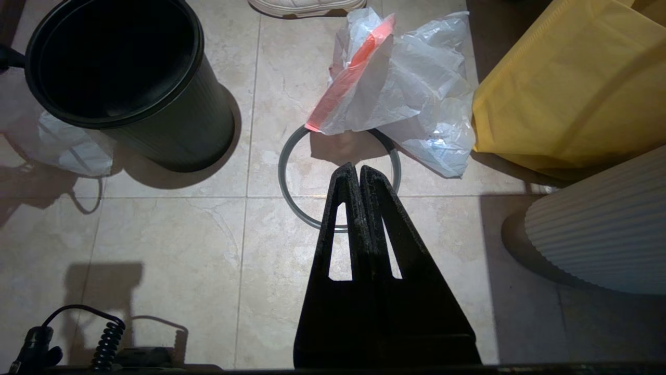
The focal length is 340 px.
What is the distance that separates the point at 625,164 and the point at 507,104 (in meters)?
0.21

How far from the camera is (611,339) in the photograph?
62.0 centimetres

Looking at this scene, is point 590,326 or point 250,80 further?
point 250,80

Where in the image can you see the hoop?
[282, 181]

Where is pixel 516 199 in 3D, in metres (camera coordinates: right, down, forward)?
(0.378, 0.021, 0.691)

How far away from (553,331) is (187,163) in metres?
0.78

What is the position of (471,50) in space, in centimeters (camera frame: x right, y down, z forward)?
(32.7, -32.9, 79.5)

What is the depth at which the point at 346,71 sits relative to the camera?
0.44 metres

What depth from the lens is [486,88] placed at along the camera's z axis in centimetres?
63.7

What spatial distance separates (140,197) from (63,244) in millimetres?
176

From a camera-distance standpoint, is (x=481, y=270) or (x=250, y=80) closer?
(x=481, y=270)

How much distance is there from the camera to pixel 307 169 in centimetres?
71.3

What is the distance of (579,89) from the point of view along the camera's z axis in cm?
47.7

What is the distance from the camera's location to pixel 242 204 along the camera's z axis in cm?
69.5

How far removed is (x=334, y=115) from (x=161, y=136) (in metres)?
0.29

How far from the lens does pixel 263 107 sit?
75.3 centimetres

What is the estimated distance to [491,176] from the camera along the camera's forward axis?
0.70m
